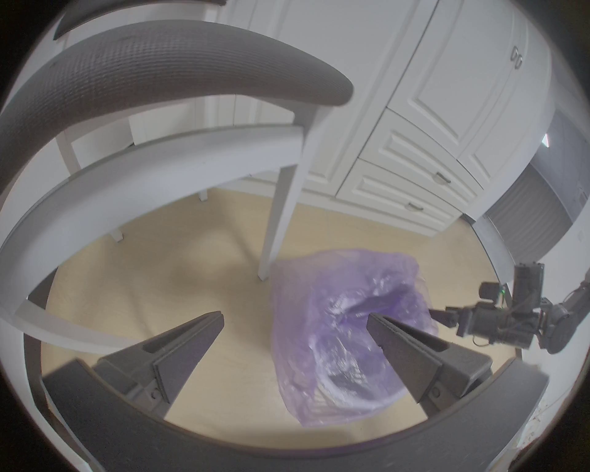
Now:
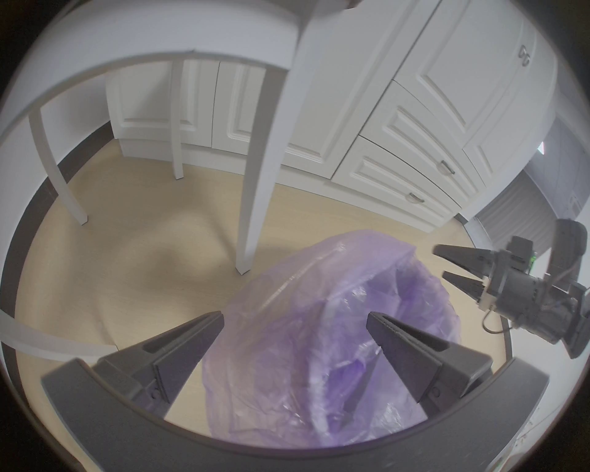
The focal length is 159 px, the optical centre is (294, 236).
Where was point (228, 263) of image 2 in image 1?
[251, 272]
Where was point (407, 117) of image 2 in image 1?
[400, 138]
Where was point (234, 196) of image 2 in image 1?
[252, 215]
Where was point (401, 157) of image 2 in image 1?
[397, 173]
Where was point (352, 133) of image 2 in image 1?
[351, 157]
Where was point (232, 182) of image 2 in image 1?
[249, 201]
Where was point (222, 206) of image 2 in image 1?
[243, 224]
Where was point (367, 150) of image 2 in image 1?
[366, 170]
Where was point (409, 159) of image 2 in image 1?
[405, 174]
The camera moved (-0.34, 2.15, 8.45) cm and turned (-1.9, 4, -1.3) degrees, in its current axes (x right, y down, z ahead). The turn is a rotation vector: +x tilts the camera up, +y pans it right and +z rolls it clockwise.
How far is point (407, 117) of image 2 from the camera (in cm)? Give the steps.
Same point in image 1: (400, 138)
Lens distortion: too large to triangulate
Estimated depth ~ 32.4 cm
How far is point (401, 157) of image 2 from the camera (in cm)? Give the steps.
Same point in image 1: (397, 173)
Lens distortion: too large to triangulate
Estimated depth ~ 43.4 cm
